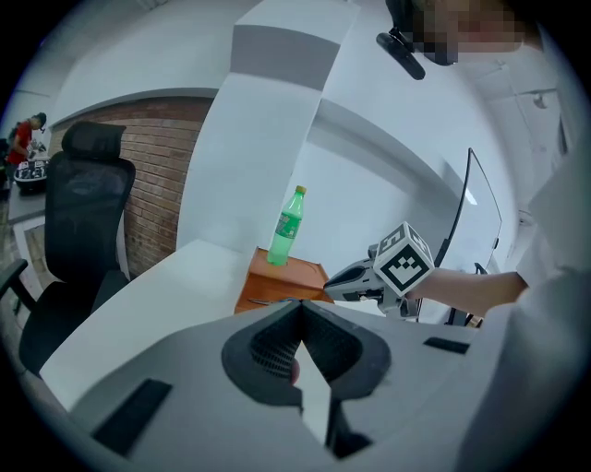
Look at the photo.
1. What's farther from the viewpoint: pixel [263, 172] or pixel [403, 159]?
Pixel [403, 159], it's more distant.
2. What's farther from the viewpoint: pixel [352, 149] or pixel [263, 186]?
Pixel [352, 149], it's more distant.
3. Pixel [389, 187] is how far from pixel [263, 186] (inches)?
27.1 inches or so.
4. Could you estimate how far pixel [389, 187] is from the camera (inches)?
It's about 27.2 inches away.
5. How far into the scene is pixel [344, 186], counting from the camera (inches)?
26.6 inches, roughly.
6. Camera-to-pixel [295, 182] range (inches)?
I'd estimate 25.7 inches.
